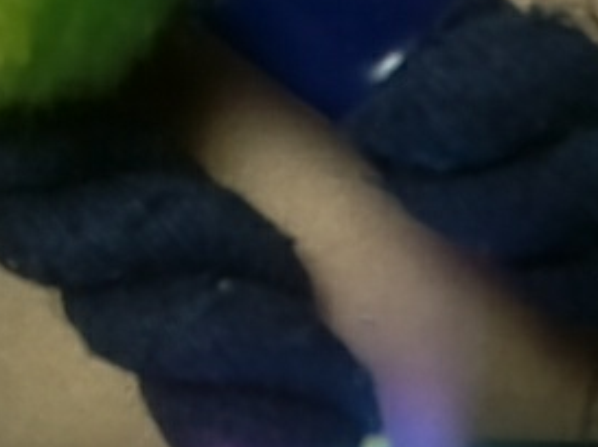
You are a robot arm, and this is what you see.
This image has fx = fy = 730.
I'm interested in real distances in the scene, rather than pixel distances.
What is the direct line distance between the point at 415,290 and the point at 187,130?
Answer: The point at 415,290 and the point at 187,130 sit about 2.5 cm from each other.
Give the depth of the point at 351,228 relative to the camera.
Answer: From the viewpoint of this photo, the point at 351,228 is 6.5 cm away.
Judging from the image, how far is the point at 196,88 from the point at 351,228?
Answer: distance from the point at 196,88 to the point at 351,228 is roughly 1.9 cm
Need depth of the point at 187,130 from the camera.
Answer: From the look of it, the point at 187,130 is 6.6 cm from the camera.
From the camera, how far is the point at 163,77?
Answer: The camera is separated from the point at 163,77 by 6.7 cm.
